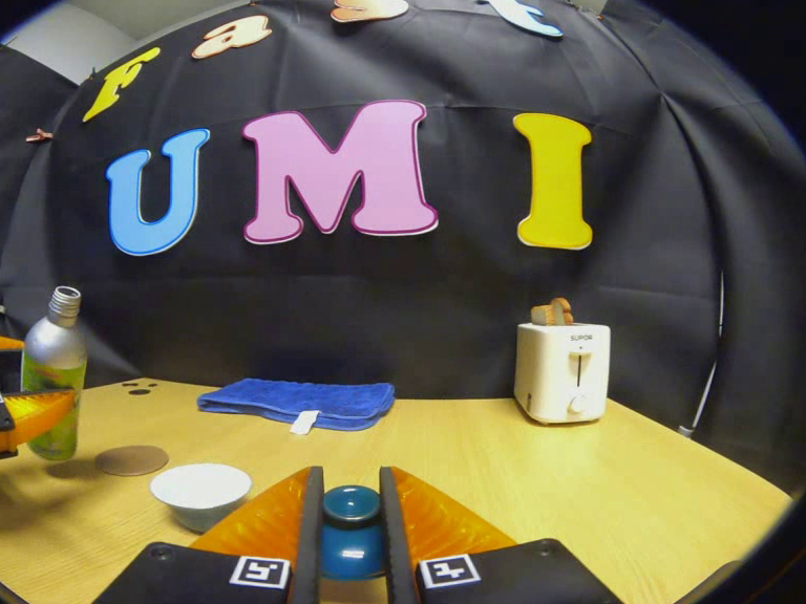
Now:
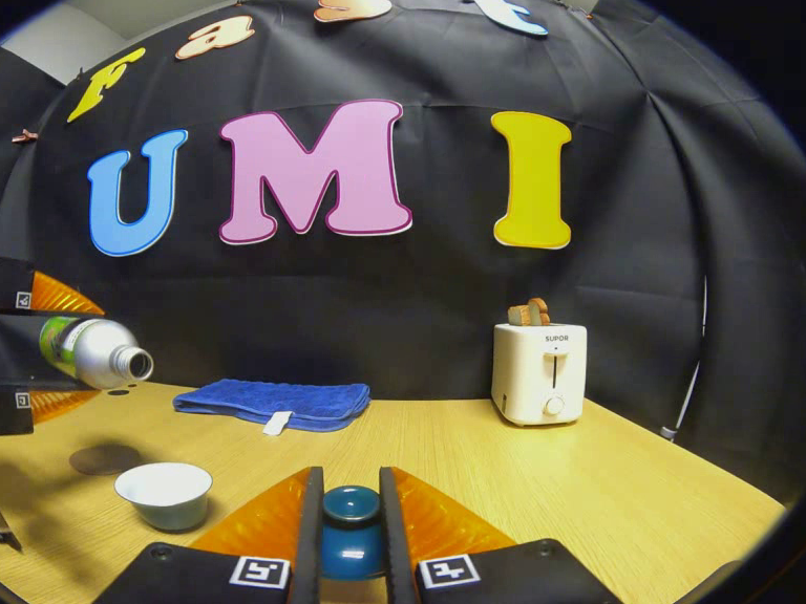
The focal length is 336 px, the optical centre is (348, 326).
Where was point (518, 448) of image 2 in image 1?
[544, 446]
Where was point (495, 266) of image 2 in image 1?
[519, 266]
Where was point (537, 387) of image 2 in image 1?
[562, 386]
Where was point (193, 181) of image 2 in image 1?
[216, 181]
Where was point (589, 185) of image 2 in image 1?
[608, 186]
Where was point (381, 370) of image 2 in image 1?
[407, 369]
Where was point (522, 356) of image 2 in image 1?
[546, 355]
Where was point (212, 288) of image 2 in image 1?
[237, 287]
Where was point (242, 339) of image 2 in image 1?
[267, 337]
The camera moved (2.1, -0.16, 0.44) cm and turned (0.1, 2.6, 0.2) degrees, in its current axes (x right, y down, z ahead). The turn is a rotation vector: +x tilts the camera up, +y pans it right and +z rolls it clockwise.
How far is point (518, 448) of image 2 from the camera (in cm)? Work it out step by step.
Same point in image 1: (544, 446)
Lens distortion: too large to triangulate
Estimated depth ≈ 36.1 cm
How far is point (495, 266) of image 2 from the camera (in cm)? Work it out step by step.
Same point in image 1: (519, 266)
Lens distortion: too large to triangulate
Estimated depth ≈ 56.3 cm
